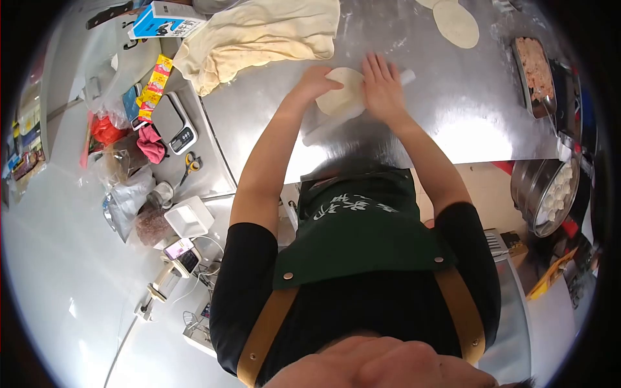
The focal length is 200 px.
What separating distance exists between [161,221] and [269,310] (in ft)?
2.528

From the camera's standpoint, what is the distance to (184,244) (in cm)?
81.9

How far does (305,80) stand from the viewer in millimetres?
327

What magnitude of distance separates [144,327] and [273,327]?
1056mm

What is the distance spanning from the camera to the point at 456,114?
1.149 feet

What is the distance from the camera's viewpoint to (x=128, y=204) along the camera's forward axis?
585mm

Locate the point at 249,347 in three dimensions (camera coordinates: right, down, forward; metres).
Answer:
(-0.062, 0.169, 0.178)

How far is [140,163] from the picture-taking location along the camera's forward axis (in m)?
0.618

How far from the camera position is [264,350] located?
175 mm

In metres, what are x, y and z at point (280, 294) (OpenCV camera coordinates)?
(-0.026, 0.109, 0.215)

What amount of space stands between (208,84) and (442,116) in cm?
59.6

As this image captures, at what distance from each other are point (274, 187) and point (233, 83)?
1.094 ft

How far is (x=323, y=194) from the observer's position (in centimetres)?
49.0

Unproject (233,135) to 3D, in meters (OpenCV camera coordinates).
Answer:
(-0.202, -0.190, 0.526)

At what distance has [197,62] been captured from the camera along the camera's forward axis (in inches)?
15.65

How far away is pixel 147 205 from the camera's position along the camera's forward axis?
681 mm

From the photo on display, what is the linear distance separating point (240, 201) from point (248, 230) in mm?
56
